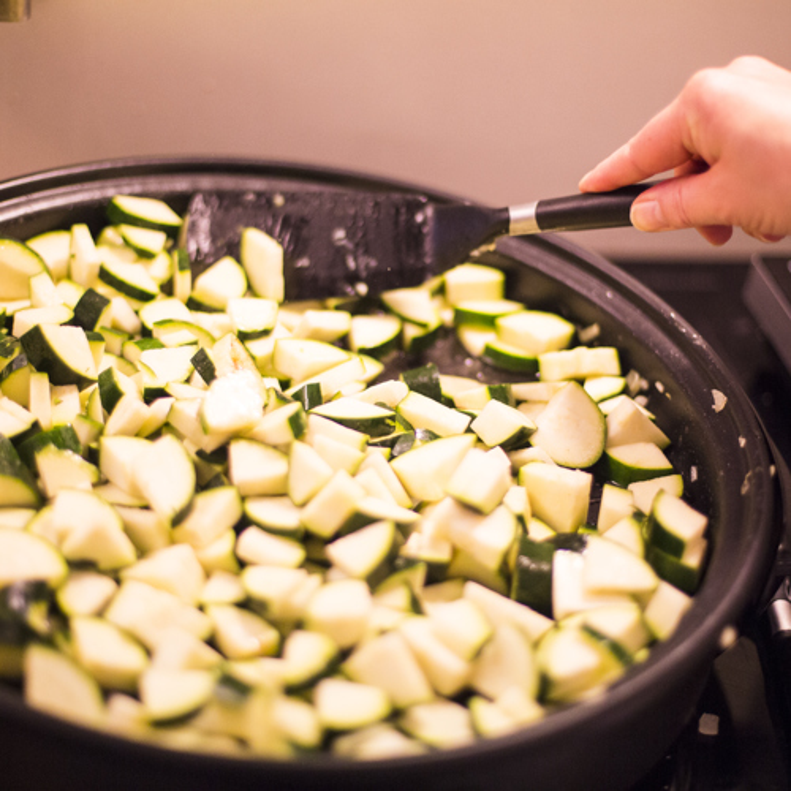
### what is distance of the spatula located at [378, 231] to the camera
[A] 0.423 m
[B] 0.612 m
[B]

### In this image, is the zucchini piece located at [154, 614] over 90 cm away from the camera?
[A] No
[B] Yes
[A]

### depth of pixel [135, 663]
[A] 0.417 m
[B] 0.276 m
[A]

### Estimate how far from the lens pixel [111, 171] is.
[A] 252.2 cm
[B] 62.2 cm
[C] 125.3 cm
[B]

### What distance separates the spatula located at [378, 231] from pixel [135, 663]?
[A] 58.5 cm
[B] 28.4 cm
[B]

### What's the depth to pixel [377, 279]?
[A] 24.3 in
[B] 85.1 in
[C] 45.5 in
[A]

